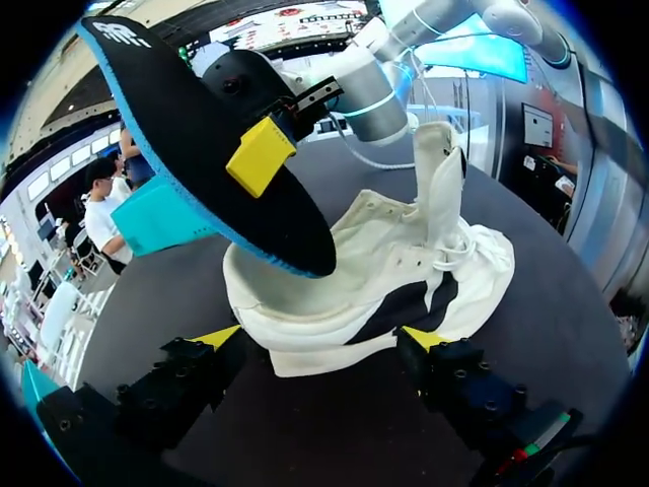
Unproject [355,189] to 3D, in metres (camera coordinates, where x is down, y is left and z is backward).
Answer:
(-0.123, -0.069, -0.432)

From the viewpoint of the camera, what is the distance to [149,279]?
32.4 cm

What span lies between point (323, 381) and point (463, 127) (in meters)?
2.979

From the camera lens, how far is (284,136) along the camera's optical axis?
103 mm

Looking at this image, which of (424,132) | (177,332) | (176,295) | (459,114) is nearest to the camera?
(424,132)

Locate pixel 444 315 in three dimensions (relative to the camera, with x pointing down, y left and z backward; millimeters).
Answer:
(54, -99, -149)

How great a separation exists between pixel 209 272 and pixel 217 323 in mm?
107

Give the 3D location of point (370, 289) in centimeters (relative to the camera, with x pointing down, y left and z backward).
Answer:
(2.4, -2.8, -11.9)

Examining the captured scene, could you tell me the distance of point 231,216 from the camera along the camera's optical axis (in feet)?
0.236

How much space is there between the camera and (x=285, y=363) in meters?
0.159

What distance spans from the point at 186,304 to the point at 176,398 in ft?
0.897

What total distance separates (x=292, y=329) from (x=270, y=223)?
2.81 inches

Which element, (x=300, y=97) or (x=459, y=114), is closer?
(x=300, y=97)

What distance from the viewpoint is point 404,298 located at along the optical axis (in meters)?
0.130

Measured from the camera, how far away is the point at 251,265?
0.138m

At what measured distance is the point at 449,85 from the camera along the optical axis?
2.342 m

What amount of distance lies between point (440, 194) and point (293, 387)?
18.8cm

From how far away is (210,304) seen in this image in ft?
0.836

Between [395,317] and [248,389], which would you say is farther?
[248,389]

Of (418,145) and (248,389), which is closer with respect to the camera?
(418,145)

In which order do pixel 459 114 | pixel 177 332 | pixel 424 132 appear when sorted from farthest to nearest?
pixel 459 114
pixel 177 332
pixel 424 132

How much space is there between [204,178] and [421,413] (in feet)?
0.689

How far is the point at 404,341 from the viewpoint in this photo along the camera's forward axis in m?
0.097
